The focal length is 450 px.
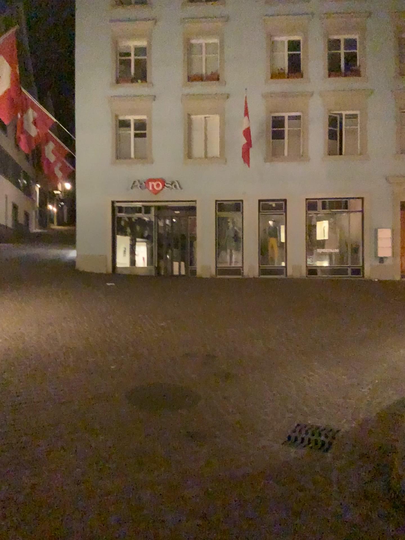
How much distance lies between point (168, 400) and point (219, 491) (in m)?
1.50

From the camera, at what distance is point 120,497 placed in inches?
103

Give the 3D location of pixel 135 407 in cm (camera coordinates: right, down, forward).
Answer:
(-59, 126, 397)

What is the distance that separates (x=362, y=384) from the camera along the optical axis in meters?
4.59

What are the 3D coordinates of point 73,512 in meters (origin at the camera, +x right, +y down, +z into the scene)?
(-0.70, 1.37, 2.47)

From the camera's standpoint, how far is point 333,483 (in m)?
2.83

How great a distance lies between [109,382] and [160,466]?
175 centimetres

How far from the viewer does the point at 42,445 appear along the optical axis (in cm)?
320

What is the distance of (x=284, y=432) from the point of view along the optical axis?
3.60 meters

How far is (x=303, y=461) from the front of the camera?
3.11 meters

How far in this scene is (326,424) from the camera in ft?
12.4

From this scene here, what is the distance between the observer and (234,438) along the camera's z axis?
3441 mm

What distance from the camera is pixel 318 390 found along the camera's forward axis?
4.51m

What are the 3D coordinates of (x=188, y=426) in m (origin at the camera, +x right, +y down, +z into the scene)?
(-0.11, 1.31, 3.63)
